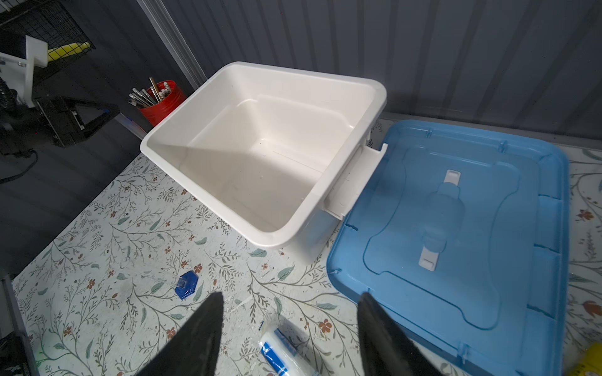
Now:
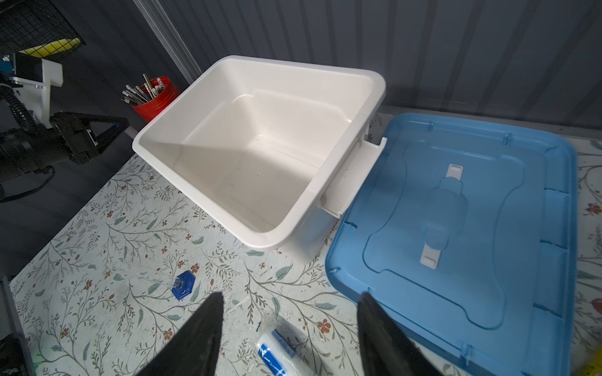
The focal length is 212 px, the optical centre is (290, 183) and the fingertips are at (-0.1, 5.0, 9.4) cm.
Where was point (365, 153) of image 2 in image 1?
[367, 158]
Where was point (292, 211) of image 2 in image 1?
[297, 212]
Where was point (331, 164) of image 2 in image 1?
[335, 168]
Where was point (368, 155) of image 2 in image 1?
[370, 160]
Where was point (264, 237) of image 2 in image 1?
[270, 237]
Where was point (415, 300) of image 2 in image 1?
[414, 301]
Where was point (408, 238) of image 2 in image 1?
[406, 241]
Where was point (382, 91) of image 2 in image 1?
[383, 99]
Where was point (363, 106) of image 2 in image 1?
[365, 113]
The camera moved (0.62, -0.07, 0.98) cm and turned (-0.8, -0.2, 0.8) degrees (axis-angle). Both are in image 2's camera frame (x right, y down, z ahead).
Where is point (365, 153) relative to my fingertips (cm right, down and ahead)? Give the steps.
In image 1: (367, 158)
Lens distortion: small
With the camera's turn undone = (367, 158) rotated by (0.8, 0.2, -0.8) degrees = (368, 154)
Shift in x = 368 - 365 = 3 px, too small to triangulate
Estimated depth ~ 22.8 cm
Right of the camera ~ 8.2 cm
Down from the camera ~ -3.1 cm
Offset = (right, down, depth) - fingertips = (8.2, -3.1, 22.8) - (-0.1, 5.0, 9.4) = (8.3, -8.1, 13.4) cm
Between the fingers? no
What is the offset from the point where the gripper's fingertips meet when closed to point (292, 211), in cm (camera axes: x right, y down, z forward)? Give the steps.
In image 1: (297, 212)
Lens distortion: small
With the camera's turn undone = (297, 212) rotated by (0.8, 0.2, -0.8) degrees = (298, 209)
Shift in x = 298 - 292 = 6 px, too small to triangulate
Estimated depth ~ 18.6 cm
Right of the camera ~ 0.2 cm
Down from the camera ~ 2.3 cm
Offset = (right, down, depth) - fingertips = (0.2, 2.3, 18.6) - (-0.1, 5.0, 9.4) = (0.3, -2.7, 9.2) cm
Between the fingers? no
